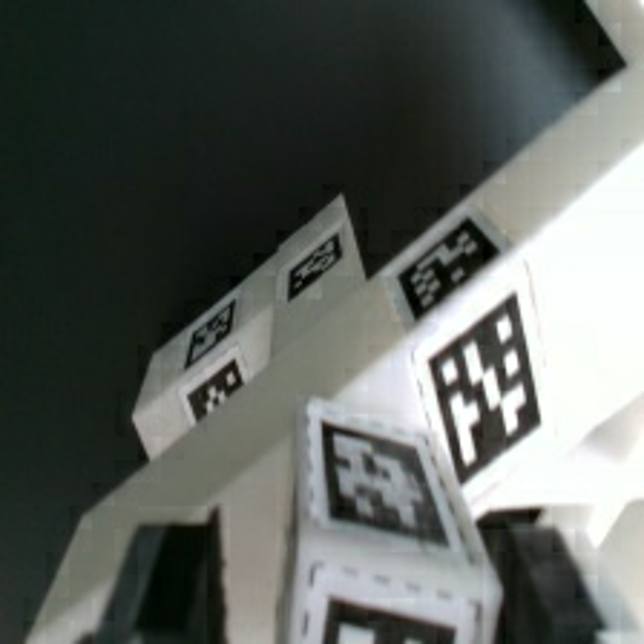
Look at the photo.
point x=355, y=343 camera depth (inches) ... 4
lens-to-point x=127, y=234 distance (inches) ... 7
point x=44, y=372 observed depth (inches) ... 8
